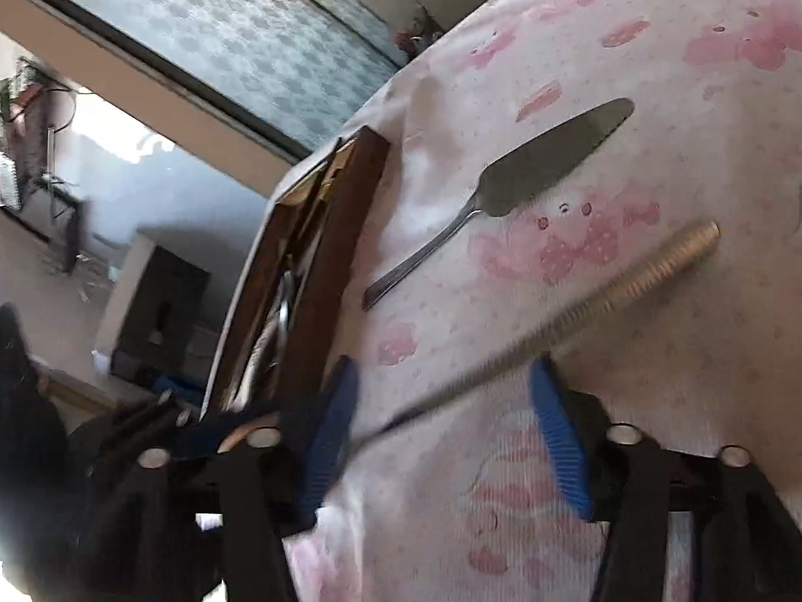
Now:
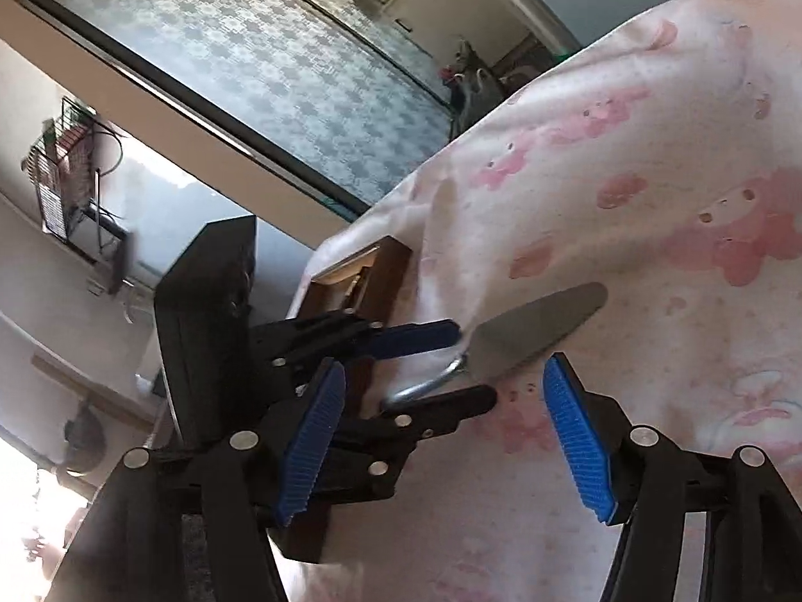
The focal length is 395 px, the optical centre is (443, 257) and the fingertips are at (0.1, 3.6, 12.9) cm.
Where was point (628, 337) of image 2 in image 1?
[668, 128]
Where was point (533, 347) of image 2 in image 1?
[559, 170]
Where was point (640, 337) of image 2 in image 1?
[682, 124]
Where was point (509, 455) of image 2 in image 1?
[553, 288]
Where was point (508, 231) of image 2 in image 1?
[505, 91]
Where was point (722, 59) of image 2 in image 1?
out of view
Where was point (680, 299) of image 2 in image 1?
[716, 86]
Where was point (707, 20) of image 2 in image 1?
out of view
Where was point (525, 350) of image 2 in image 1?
[549, 175]
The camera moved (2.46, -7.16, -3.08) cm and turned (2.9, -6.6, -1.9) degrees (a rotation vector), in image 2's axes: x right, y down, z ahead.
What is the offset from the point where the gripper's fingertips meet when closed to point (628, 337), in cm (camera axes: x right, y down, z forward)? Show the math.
Same point in image 1: (668, 128)
Lens distortion: too large to triangulate
Estimated depth: about 14.8 cm
Right of the camera: about 7.7 cm
Down from the camera: about 3.3 cm
From the fingertips = (right, down, depth) - fingertips = (7.7, 3.3, 14.8) - (0.1, 3.6, 12.9) = (7.6, -0.3, 1.9) cm
Would closing now pinch that exact spot? no
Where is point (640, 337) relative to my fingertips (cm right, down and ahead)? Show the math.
Same point in image 1: (682, 124)
Lens distortion: too large to triangulate
Estimated depth: about 14.3 cm
Right of the camera: about 8.0 cm
Down from the camera: about 3.3 cm
From the fingertips = (right, down, depth) - fingertips = (8.0, 3.3, 14.3) - (0.1, 3.6, 12.9) = (7.9, -0.3, 1.4) cm
Would closing now pinch that exact spot? no
